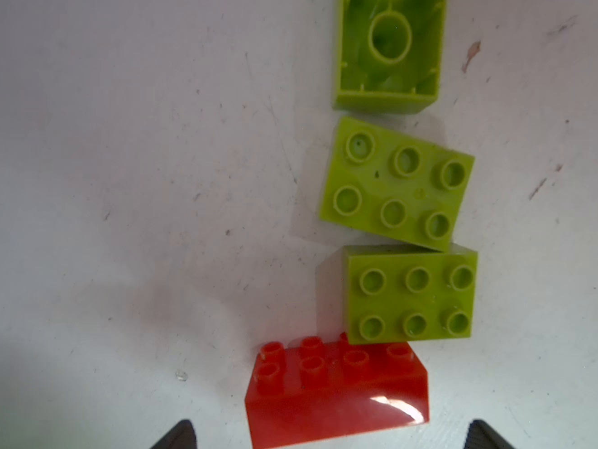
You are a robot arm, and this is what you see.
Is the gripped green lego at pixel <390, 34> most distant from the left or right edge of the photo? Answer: left
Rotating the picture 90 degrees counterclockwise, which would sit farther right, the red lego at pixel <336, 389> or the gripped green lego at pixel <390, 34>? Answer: the red lego
